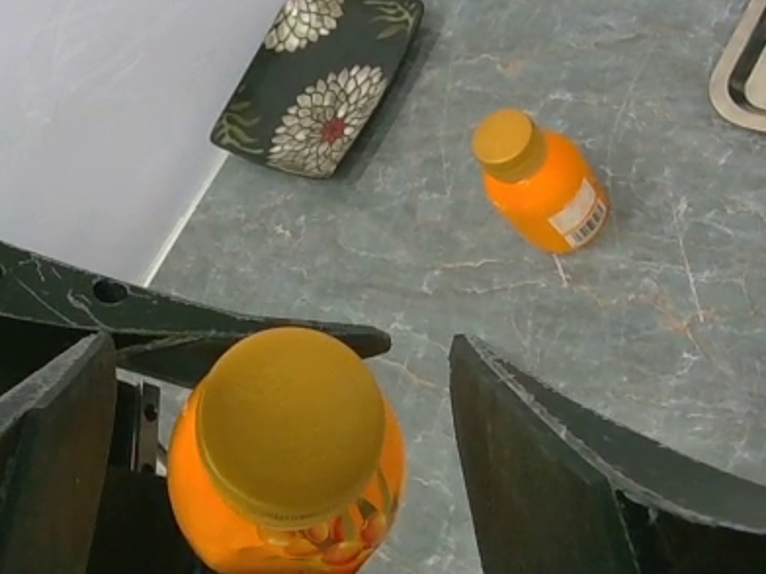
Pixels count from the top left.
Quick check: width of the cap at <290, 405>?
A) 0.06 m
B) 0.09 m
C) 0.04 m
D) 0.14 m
C) 0.04 m
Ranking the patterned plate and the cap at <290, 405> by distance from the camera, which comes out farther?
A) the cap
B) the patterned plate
B) the patterned plate
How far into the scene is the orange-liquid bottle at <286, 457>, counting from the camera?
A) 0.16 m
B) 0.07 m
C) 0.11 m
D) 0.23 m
A) 0.16 m
